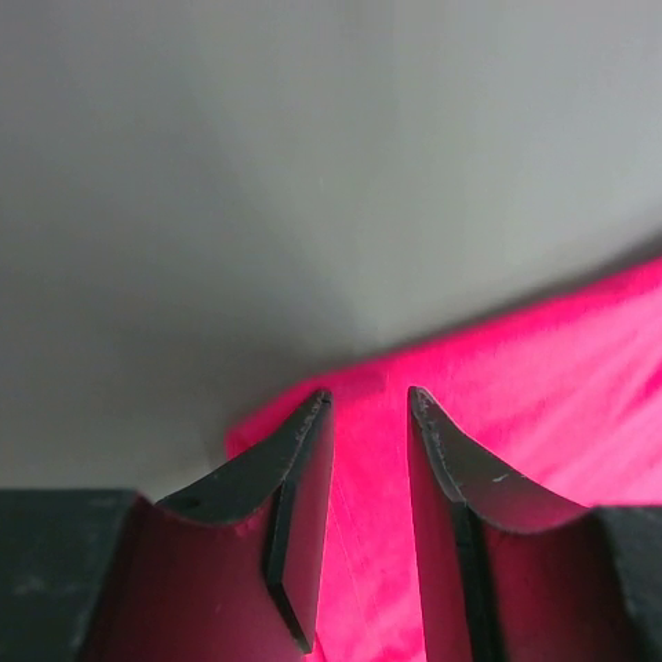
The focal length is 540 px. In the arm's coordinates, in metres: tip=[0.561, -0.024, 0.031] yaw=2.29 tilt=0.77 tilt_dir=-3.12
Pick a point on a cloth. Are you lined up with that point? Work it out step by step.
Cloth: pixel (642, 386)
Going straight down, the gripper lands at: (355, 393)
Offset right in the image: about 0.136 m
Offset up in the image: about -0.028 m
Image right, in the arm's axes = (cos(yaw), sin(yaw)) = (cos(2.29), sin(2.29)) = (-0.659, 0.752)
Image up, in the arm's axes = (-sin(yaw), cos(yaw)) = (-0.752, -0.659)
Move = offset right * image right + offset up * image up = 0.136 * (-0.659, 0.752) + (-0.028) * (-0.752, -0.659) = (-0.069, 0.121) m
Goal = tip + move = (0.561, -0.024) + (-0.069, 0.121) = (0.492, 0.097) m
Length of the move = sqrt((-0.069)^2 + 0.121^2) = 0.139 m
Lined up (within 0.02 m)? 0.139 >= 0.02, so no
